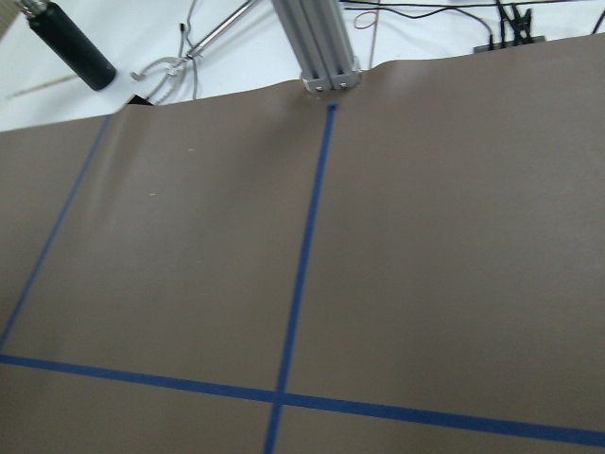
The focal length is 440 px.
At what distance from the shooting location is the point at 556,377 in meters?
0.336

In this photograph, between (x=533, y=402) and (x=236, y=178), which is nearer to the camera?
(x=533, y=402)

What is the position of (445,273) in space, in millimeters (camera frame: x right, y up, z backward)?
(135, -46, -411)

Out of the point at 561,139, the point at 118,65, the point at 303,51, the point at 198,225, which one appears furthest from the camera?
the point at 118,65

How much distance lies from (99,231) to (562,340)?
0.607 metres

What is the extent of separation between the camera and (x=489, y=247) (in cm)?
40.5

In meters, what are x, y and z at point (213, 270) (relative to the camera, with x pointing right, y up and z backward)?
(-0.109, -0.055, -0.529)

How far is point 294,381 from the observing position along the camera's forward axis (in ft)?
1.381

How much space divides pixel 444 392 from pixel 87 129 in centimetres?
76.5

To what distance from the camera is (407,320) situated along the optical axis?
1.326 ft

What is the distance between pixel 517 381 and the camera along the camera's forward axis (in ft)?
1.134

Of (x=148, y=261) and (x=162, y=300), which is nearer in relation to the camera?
(x=162, y=300)

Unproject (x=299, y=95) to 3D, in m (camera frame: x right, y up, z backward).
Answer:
(-0.005, 0.185, -0.617)

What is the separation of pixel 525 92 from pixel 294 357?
1.214 ft

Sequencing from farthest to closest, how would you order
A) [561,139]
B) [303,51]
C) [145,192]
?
[145,192], [303,51], [561,139]

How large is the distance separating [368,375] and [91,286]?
16.38 inches

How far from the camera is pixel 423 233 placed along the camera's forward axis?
0.439 metres

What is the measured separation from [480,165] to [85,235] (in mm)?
566

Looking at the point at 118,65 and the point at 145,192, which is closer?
the point at 145,192

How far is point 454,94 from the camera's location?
0.505 m

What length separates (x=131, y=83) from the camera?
0.979 meters

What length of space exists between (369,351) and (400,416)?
0.062m

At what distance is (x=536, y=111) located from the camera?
450mm
